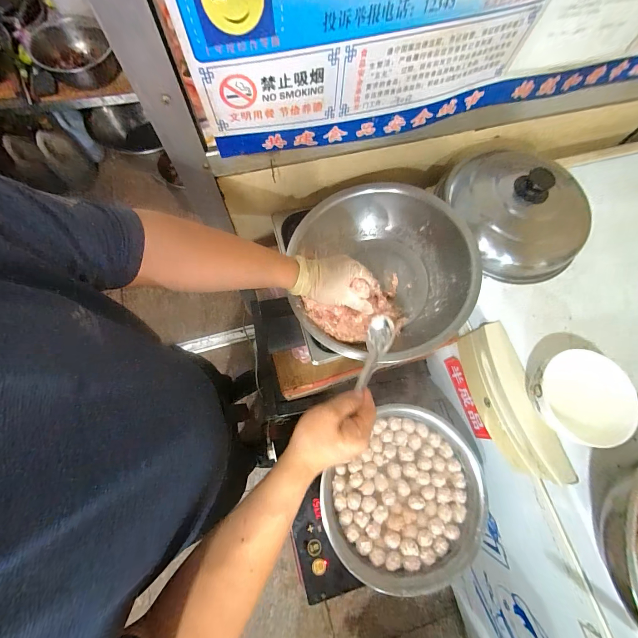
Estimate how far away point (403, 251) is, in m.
0.483
